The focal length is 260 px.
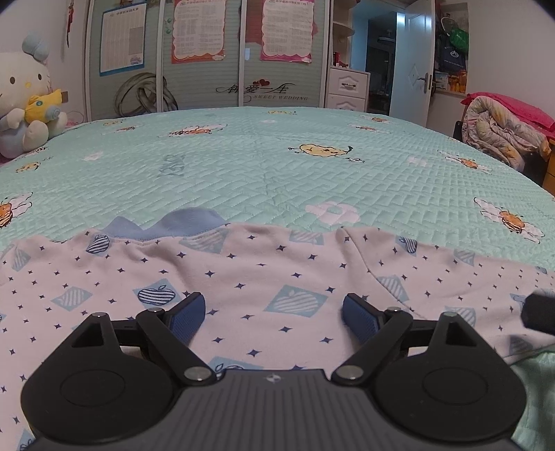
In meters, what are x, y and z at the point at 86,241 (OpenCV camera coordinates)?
(-0.161, 0.005, 0.182)

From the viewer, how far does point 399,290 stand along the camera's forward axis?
15.0 cm

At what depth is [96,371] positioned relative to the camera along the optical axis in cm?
5.3

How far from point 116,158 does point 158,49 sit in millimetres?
1839

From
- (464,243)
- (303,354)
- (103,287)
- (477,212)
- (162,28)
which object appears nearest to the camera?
(303,354)

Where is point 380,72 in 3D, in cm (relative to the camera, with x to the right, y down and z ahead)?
(214.1, -324.2, 406.8)

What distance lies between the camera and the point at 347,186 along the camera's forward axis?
0.312 metres

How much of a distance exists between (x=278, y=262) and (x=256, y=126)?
0.555m

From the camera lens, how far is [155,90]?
170.1 cm

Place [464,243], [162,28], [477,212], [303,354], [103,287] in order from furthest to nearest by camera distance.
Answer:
[162,28] > [477,212] > [464,243] > [103,287] > [303,354]

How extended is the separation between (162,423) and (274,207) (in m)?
0.219

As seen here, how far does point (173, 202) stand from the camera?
253mm

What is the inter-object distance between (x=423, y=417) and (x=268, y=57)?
7.254ft

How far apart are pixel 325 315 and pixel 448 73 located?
2.946m

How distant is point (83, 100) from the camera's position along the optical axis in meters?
1.548

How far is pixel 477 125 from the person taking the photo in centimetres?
109.1

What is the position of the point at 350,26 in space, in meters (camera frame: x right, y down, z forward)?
(0.760, -2.048, 1.832)

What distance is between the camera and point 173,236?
0.607 feet

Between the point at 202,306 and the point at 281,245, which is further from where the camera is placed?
the point at 281,245

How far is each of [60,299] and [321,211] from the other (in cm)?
23.7

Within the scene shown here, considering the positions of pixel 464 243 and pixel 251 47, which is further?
pixel 251 47

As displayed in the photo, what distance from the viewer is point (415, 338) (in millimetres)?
85

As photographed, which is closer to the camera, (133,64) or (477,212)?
(477,212)
